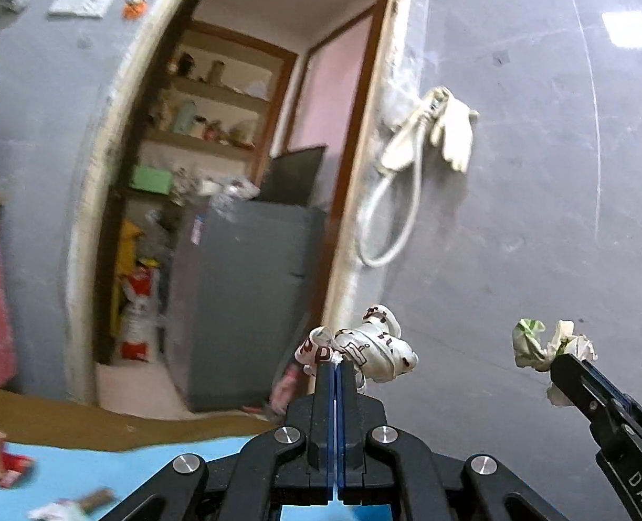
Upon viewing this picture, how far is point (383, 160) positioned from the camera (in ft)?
2.567

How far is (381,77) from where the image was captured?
914 mm

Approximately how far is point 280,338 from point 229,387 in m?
0.289

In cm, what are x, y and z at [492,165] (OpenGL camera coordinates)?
(42.0, 24.3, -69.4)

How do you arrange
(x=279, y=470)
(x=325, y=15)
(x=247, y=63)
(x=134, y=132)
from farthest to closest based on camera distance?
(x=247, y=63), (x=325, y=15), (x=134, y=132), (x=279, y=470)

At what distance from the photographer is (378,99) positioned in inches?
35.73

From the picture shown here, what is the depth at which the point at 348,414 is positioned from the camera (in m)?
0.085

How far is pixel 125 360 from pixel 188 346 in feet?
1.927

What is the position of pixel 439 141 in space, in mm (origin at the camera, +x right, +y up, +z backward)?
(296, 306, -737)

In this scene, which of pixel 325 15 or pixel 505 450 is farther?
pixel 325 15

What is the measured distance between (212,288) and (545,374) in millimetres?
1027

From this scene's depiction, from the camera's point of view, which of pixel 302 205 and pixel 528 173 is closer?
pixel 528 173

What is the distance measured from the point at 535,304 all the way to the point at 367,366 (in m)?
0.605

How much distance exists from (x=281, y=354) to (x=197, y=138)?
4.603 ft

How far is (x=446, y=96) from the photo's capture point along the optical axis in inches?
29.87

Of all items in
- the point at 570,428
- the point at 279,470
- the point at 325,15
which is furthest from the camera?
the point at 325,15

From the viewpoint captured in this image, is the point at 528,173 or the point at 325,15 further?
the point at 325,15

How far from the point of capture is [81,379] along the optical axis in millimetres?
579

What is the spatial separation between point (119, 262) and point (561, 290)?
5.613 ft

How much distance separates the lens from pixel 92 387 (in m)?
0.636

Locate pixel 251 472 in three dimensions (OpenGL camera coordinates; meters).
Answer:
(-0.016, -0.047, -0.060)

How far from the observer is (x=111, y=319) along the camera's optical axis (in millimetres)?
1319

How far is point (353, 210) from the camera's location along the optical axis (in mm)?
931
